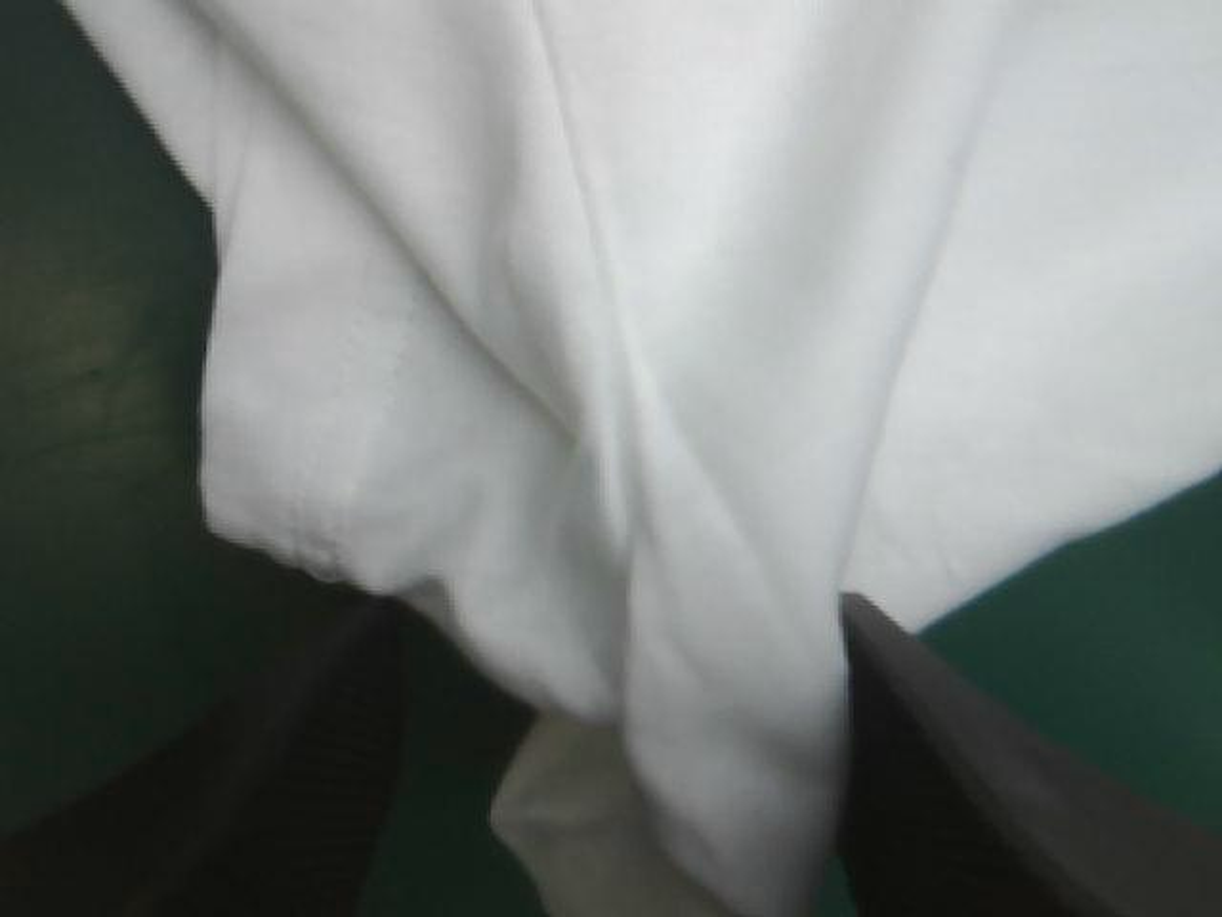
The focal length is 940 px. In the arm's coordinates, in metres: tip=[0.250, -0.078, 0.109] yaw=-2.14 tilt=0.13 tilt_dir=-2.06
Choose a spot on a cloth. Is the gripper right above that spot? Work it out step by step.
Cloth: pixel (646, 325)
Spot straight below the gripper: (615, 659)
Gap right in the picture ≈ 0.004 m
Gap up in the picture ≈ 0.044 m
Picture right, in the arm's axes = (cos(yaw), sin(yaw)) = (cos(-2.14), sin(-2.14)) = (-0.539, -0.842)
Picture up, in the arm's axes = (-sin(yaw), cos(yaw)) = (0.842, -0.539)
Move = gap right × picture right + gap up × picture up = 0.004 × (-0.539, -0.842) + 0.044 × (0.842, -0.539) = (0.035, -0.027) m
New position = tip + move = (0.250, -0.078) + (0.035, -0.027) = (0.285, -0.105) m
Distance to move = √(0.035² + (-0.027)²) = 0.044 m
Lined up (within 0.02 m)? 0.044 ≥ 0.02, so no
